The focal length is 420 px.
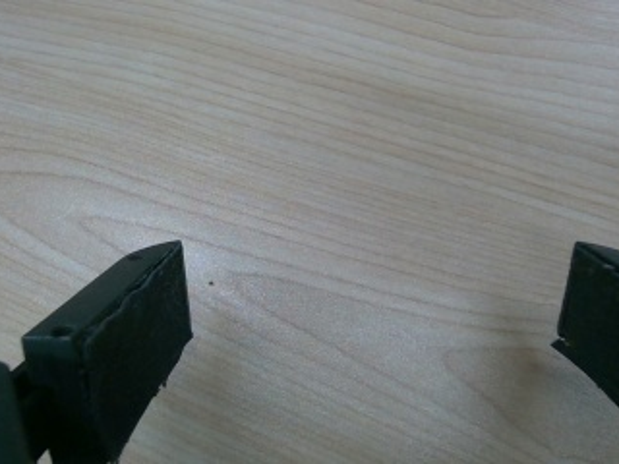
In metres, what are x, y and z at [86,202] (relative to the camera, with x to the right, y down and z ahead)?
(-0.066, -0.009, 0.129)

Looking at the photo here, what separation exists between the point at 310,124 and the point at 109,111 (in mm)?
67

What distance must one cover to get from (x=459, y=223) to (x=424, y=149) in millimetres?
27

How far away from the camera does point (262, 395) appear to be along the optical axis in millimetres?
103

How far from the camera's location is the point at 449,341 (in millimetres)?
106

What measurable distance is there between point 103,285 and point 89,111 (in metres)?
0.095

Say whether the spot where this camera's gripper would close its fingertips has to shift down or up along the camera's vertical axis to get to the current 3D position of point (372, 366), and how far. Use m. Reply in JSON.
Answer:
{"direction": "down", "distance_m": 0.027}

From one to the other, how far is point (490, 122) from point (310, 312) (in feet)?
0.278

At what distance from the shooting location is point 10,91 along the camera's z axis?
149 millimetres

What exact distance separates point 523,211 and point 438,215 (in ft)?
0.083

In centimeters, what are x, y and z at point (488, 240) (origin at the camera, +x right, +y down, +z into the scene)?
(5.1, 0.2, 11.6)

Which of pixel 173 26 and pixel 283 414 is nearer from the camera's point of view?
pixel 283 414

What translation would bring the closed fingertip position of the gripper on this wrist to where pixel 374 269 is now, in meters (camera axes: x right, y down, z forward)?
(0.002, 0.004, 0.003)

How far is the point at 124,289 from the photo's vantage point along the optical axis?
0.070 metres

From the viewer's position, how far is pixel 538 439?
0.312 feet

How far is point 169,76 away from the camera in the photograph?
0.149m

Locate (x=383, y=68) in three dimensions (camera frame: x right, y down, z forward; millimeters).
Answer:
(26, -57, 145)

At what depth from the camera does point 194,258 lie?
12.0 cm

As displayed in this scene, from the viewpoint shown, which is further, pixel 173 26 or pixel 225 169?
pixel 173 26

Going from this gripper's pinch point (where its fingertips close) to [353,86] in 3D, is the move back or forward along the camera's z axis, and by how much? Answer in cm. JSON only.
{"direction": "forward", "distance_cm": 3.1}

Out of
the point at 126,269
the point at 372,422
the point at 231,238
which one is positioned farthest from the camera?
the point at 231,238

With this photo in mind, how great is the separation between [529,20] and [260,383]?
158 millimetres

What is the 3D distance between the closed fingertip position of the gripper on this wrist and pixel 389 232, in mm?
12

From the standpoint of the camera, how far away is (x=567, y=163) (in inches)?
4.94

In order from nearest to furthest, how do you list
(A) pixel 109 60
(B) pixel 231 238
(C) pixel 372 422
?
(C) pixel 372 422, (B) pixel 231 238, (A) pixel 109 60

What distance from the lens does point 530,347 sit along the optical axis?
0.341 feet

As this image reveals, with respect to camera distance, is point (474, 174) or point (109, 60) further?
point (109, 60)
